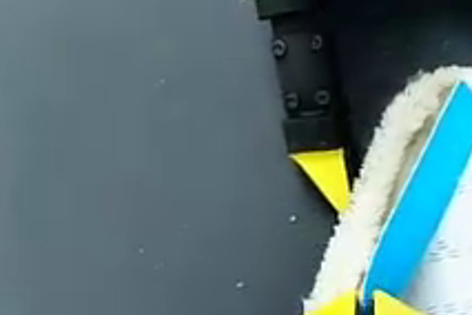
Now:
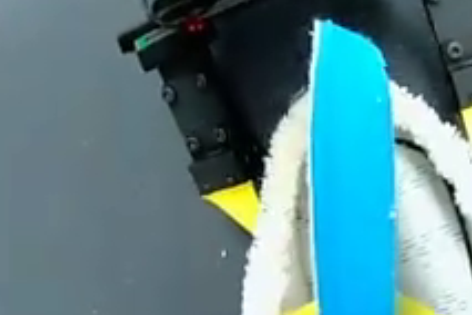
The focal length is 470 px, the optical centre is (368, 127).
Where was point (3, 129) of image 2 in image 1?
[70, 50]
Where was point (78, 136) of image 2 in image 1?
[157, 72]
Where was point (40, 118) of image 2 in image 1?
[116, 47]
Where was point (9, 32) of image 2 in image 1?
out of view
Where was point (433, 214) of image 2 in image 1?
out of view
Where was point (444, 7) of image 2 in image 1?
out of view
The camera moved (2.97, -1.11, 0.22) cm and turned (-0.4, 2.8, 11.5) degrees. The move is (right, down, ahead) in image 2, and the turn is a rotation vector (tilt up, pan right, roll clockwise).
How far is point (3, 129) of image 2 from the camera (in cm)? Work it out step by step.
Same point in image 1: (70, 50)
Lens distortion: too large to triangulate
Estimated depth ~ 21.7 cm
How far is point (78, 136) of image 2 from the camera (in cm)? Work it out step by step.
Same point in image 1: (157, 72)
Lens distortion: too large to triangulate
Estimated depth ~ 20.8 cm
